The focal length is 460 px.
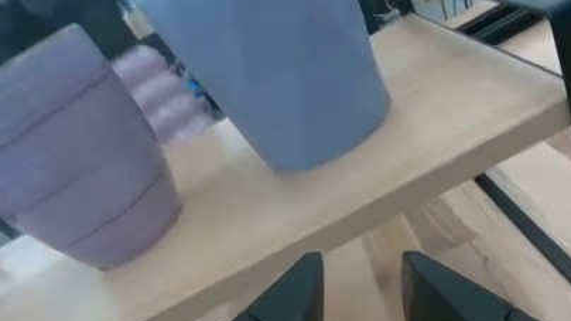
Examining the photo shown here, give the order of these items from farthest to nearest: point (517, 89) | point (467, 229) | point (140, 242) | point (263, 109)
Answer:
point (467, 229), point (140, 242), point (263, 109), point (517, 89)

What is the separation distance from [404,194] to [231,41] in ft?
0.297

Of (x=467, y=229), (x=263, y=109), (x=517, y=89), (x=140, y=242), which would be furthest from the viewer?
(x=467, y=229)

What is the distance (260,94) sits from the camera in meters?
0.198

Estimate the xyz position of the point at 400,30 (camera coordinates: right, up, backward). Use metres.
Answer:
(0.080, 0.089, -0.316)

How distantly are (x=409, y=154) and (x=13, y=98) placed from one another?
0.163 meters

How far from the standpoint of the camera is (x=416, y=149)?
0.612 ft

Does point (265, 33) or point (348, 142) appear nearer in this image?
point (265, 33)

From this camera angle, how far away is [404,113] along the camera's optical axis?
21.4 cm

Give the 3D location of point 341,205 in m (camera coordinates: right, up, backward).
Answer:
(0.023, -0.018, -0.182)

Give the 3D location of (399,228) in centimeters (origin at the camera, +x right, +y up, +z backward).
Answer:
(9.6, -5.7, -37.8)

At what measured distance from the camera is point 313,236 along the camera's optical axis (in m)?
0.179

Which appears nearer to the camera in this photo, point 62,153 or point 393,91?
point 62,153

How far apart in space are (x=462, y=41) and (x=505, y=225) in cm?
14.8

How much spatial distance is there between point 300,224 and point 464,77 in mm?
105

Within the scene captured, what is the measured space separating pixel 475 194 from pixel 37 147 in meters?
0.308

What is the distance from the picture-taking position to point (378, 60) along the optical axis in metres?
0.290

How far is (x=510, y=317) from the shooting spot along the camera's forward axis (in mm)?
67

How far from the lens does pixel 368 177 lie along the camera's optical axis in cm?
18.8

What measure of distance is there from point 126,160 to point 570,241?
0.270 meters

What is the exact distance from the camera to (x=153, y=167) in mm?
239

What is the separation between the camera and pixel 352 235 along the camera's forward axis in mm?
180

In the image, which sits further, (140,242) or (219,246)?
(140,242)
